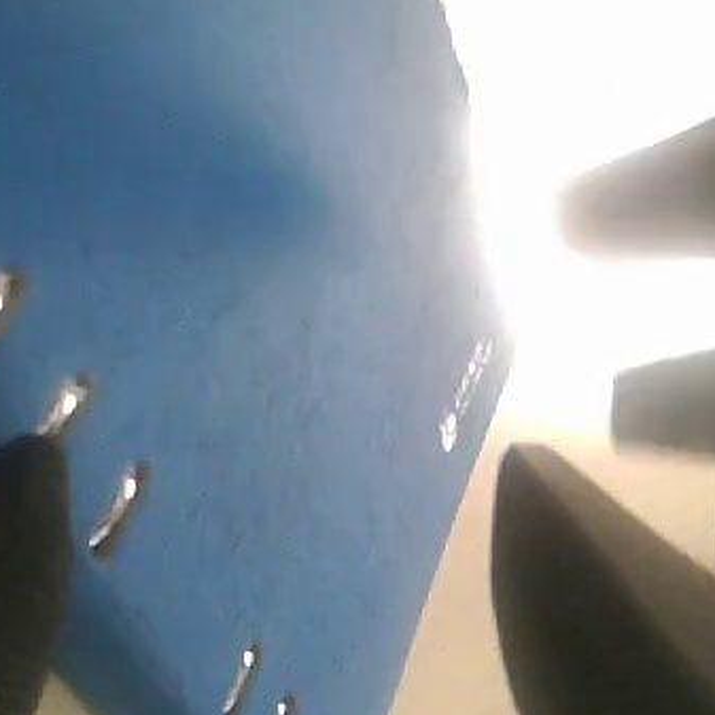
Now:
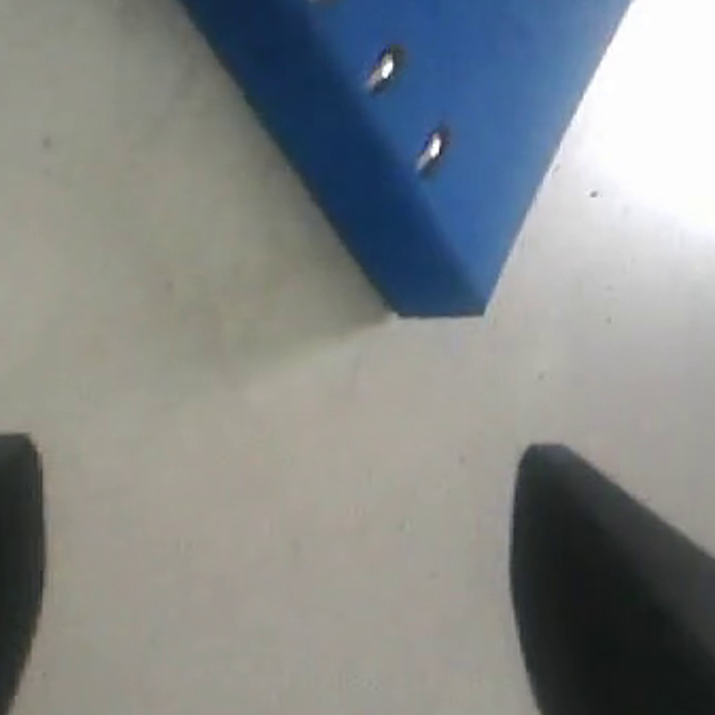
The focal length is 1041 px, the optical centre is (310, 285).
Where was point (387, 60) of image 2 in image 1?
[239, 675]
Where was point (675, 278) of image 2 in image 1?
[431, 682]
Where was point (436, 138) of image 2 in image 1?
out of view
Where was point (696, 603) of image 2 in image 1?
on the gripper
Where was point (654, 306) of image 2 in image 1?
out of view
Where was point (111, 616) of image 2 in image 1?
out of view
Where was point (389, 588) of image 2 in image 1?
out of view
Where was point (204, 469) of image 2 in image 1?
out of view
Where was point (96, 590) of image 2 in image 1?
out of view
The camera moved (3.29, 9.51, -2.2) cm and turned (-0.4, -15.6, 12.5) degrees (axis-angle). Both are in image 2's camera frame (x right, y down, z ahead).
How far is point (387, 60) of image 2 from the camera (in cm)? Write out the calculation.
Match in image 1: (239, 675)
Lens distortion: small
Without the rotation = (239, 675) rotated by (0.4, 15.6, -12.5) degrees = (612, 653)
Disparity in y = 653 − 60 = 593 px
Pixels from centre = 653 − 285 = 368 px
Depth = (focal length × move down − pixels from centre × move ahead) / disparity = (1041 × 9.51 − 368 × (-2.2)) / 593 = (9899.91 − (-809.6)) / 593 = 10709.51 / 593 = 18.1 cm
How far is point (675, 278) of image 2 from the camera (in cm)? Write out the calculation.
Match in image 1: (431, 682)
Lens distortion: small
Without the rotation = (431, 682) rotated by (0.4, 15.6, -12.5) degrees = (825, 636)
Disparity in y = 636 − 278 = 358 px
Pixels from centre = 636 − 285 = 351 px
Depth = (focal length × move down − pixels from centre × move ahead) / disparity = (1041 × 9.51 − 351 × (-2.2)) / 358 = (9899.91 − (-772.2)) / 358 = 10672.11 / 358 = 29.8 cm
